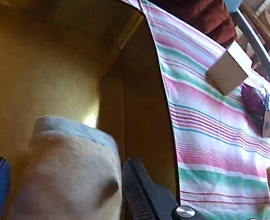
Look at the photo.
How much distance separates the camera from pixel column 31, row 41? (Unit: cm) 20.9cm
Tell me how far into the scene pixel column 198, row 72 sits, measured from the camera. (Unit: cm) 36.9cm
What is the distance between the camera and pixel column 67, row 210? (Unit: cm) 10.1cm
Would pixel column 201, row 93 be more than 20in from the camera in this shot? no
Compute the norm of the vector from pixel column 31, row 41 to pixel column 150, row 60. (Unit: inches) 4.3in
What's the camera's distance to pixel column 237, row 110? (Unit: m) 0.388m
